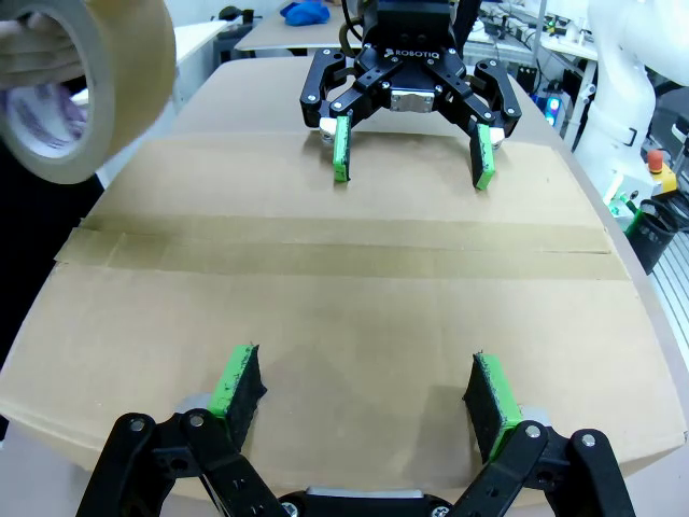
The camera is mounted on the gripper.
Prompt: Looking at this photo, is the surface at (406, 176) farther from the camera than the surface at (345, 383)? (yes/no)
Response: Yes.

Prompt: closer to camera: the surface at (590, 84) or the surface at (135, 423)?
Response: The surface at (135, 423).

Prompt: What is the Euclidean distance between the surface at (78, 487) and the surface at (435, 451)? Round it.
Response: 25cm.

